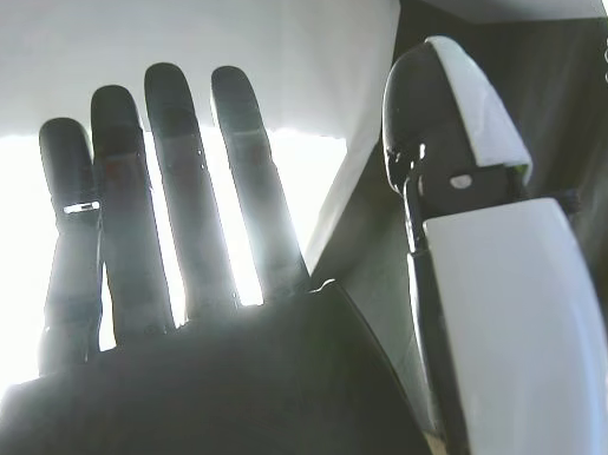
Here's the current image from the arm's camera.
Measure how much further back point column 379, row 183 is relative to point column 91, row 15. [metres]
Approximately 0.375 metres.
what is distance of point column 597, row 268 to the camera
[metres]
Somewhere near 0.643 metres.
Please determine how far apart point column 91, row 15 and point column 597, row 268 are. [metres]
Around 0.814 metres.
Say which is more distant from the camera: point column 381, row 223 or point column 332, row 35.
Point column 381, row 223, by depth.
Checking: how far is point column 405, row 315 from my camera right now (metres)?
Roughly 0.830 metres from the viewpoint.
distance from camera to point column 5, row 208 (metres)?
Somewhere near 0.361 metres.
